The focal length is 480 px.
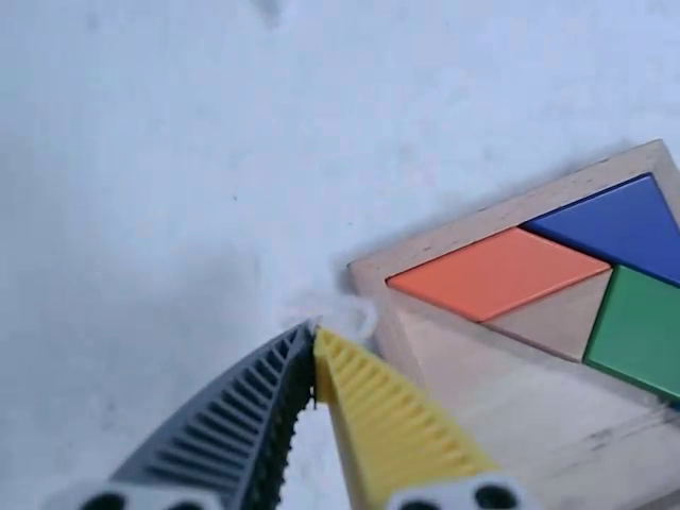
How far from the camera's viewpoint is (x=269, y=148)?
0.584 feet

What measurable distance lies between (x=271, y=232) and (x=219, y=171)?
3.0 cm

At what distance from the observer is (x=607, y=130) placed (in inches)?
6.99

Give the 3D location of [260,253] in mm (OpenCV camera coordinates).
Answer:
(-29, -1, 173)

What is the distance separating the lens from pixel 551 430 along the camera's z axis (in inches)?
6.36

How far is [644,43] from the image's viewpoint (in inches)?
7.16

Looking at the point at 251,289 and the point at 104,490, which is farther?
the point at 251,289

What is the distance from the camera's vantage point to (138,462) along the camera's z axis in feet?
0.266

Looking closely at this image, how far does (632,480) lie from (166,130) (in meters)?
0.203

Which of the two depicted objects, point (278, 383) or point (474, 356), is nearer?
point (278, 383)

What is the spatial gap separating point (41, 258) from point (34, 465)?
72 mm

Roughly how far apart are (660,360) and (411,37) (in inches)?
5.61

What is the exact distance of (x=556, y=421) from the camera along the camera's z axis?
16.2 centimetres

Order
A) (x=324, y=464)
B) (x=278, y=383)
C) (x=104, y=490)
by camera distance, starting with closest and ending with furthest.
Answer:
(x=104, y=490) < (x=278, y=383) < (x=324, y=464)

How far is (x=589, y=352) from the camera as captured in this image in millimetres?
158

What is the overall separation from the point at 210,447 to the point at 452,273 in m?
0.102

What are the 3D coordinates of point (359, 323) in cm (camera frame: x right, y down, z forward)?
(0.7, 2.4, 16.7)

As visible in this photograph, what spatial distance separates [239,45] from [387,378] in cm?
14.1

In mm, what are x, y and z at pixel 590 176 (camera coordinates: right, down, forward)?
(86, -27, 165)

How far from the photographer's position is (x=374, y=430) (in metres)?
0.092

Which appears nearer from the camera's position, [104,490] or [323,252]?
[104,490]

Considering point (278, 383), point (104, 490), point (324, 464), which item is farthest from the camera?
point (324, 464)

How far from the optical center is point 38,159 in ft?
0.586
